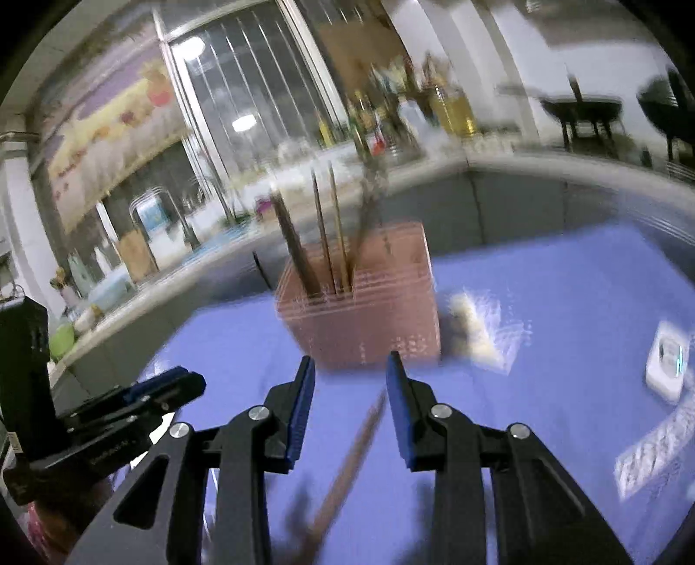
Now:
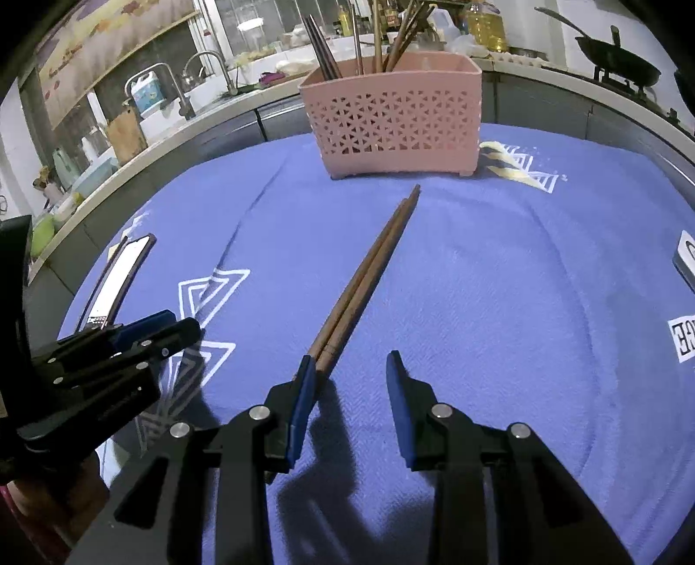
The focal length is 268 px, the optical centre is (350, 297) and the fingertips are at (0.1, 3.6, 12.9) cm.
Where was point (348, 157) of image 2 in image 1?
[325, 357]
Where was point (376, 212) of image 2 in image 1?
[350, 415]
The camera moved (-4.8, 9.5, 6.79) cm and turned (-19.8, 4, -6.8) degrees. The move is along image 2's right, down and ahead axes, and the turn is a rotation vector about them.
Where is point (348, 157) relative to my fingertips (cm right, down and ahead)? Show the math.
Match in image 1: (325, 357)
Lens distortion: too large to triangulate
Depth ≈ 23.1 cm
Right of the camera ≈ -0.2 cm
Down from the camera ≈ -13.4 cm
Offset = (right, down, depth) − fingertips = (-0.2, -13.4, 23.1) − (0.1, 3.6, 12.9) = (-0.3, -17.0, 10.2) cm
Would the fingertips close on that exact spot? no
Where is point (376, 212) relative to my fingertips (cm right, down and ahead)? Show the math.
Match in image 1: (350, 415)
Lens distortion: too large to triangulate
Depth ≈ 20.6 cm
Right of the camera ≈ 2.1 cm
Down from the camera ≈ -6.9 cm
Offset = (right, down, depth) − fingertips = (2.1, -6.9, 20.6) − (0.1, 3.6, 12.9) = (2.0, -10.5, 7.7) cm
Would the fingertips close on that exact spot? no
